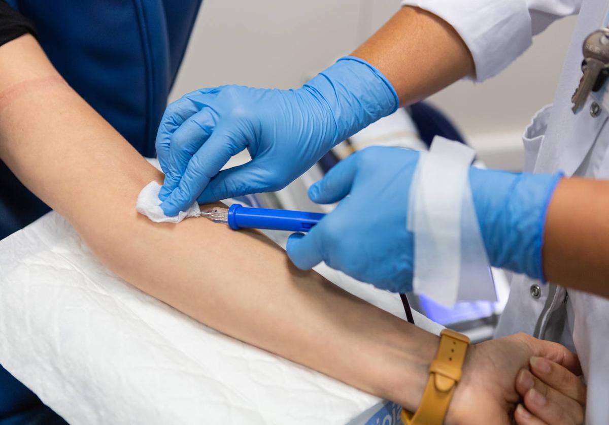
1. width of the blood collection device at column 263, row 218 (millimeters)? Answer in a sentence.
The breadth of the blood collection device at column 263, row 218 is about 15 millimeters.
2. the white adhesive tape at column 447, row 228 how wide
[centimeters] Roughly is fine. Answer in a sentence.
A gripper closing on the white adhesive tape at column 447, row 228 needs an opening of about 5 centimeters.
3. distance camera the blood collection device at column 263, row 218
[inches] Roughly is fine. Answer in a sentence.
The z-distance from the camera to the blood collection device at column 263, row 218 is 24 inches.
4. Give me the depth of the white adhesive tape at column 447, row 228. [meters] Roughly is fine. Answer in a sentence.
Along the camera's viewing axis, the white adhesive tape at column 447, row 228 is 0.53 meters out.
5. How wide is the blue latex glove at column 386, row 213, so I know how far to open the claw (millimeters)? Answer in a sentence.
Width-wise, the blue latex glove at column 386, row 213 comes in at 98 millimeters.
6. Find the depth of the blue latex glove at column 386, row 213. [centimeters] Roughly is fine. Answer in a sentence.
From the viewpoint of this photo, the blue latex glove at column 386, row 213 is 56 centimeters away.
